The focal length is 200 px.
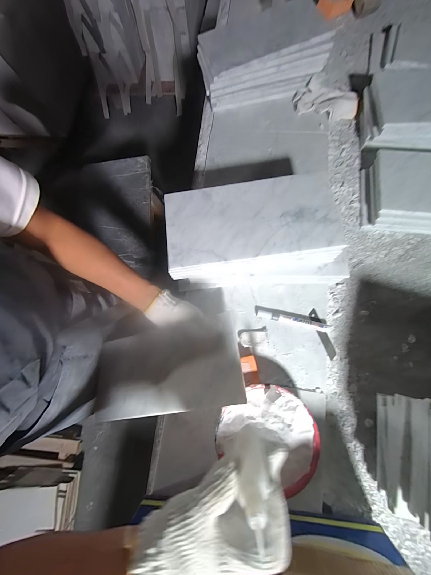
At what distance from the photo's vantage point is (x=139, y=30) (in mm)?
1295

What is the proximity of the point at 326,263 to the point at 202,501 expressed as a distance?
0.381 m

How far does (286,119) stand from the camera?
53.3 cm

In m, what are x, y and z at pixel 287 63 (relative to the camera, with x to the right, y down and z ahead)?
(0.182, -0.563, 0.503)

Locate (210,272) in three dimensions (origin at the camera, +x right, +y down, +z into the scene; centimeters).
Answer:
(-0.9, -2.9, 38.0)

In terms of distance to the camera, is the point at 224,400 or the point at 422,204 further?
the point at 422,204

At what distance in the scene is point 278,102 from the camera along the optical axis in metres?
0.551

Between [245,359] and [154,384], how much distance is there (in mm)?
176

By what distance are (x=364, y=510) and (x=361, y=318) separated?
13.33 inches

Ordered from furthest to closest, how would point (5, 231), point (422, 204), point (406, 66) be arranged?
point (406, 66) → point (422, 204) → point (5, 231)

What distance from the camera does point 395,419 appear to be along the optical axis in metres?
0.333

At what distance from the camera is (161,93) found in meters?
1.473

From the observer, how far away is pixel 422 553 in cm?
34.3

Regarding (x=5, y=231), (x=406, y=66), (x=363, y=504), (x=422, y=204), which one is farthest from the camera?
(x=406, y=66)

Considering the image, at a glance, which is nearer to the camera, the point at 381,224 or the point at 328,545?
the point at 328,545

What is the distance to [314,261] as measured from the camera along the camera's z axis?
1.199 feet

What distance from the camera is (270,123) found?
1.776ft

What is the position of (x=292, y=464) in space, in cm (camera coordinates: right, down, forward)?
(12.2, 28.1, 31.8)

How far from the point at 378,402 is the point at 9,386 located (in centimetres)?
54.0

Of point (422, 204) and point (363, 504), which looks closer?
point (363, 504)

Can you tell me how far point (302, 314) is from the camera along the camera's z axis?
42.3cm

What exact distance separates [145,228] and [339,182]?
57.6 centimetres
